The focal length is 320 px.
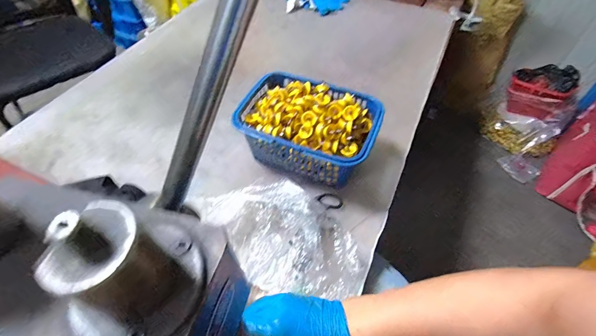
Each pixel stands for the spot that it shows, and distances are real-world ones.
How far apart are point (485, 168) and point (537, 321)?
124.7cm

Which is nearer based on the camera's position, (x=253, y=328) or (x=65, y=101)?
(x=253, y=328)

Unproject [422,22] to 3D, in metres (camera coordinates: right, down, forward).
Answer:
(0.397, -0.462, 1.005)

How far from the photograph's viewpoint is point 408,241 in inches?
54.74

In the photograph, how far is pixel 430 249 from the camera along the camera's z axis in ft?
4.465

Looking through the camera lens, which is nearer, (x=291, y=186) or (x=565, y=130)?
(x=291, y=186)

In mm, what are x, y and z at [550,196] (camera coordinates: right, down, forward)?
(997, 112, 1242)

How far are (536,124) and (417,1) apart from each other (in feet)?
2.602

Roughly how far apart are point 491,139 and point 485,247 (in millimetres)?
525

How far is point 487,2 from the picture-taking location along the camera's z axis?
1.154 meters

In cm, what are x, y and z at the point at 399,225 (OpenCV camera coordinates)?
(45.7, 25.8, 141.5)

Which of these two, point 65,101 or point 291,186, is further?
point 65,101

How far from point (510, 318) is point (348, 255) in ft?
0.665

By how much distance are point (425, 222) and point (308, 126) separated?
41.73 inches

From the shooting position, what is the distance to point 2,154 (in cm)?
63.5

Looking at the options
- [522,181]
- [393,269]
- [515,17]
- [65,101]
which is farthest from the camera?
[522,181]

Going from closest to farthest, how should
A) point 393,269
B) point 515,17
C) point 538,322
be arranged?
point 538,322
point 393,269
point 515,17

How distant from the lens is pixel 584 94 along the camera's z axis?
4.001 feet

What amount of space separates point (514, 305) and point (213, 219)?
1.273 ft

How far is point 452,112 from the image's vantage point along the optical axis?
1572 millimetres

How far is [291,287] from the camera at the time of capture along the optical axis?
0.479 meters

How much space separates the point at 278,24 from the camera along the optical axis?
3.100 feet

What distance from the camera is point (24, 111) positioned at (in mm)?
1588
